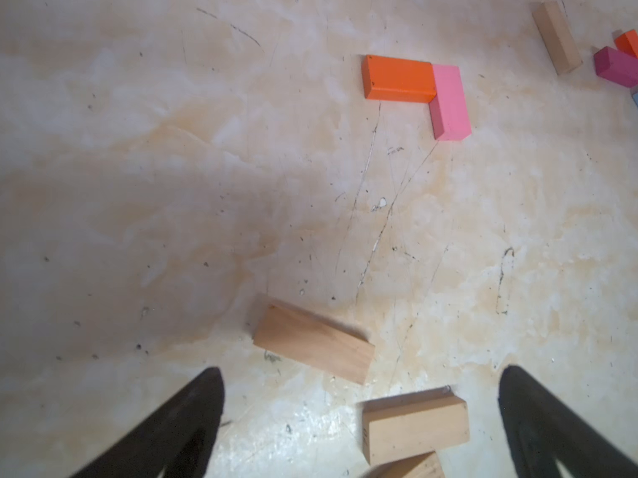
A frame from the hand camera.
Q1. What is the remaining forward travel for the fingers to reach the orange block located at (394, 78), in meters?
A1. Close to 0.194 m.

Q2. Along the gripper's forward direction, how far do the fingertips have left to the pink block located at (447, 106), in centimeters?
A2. Roughly 19.8 cm.

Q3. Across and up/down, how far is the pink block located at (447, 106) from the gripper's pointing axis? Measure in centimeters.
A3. The alignment correction needed for the pink block located at (447, 106) in the gripper's frame is 7.5 cm to the right and 6.1 cm up.

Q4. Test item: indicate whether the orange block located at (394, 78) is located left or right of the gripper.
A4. Right!

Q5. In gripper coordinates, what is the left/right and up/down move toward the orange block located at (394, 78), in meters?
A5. Move the gripper 0.028 m to the right and 0.081 m up.

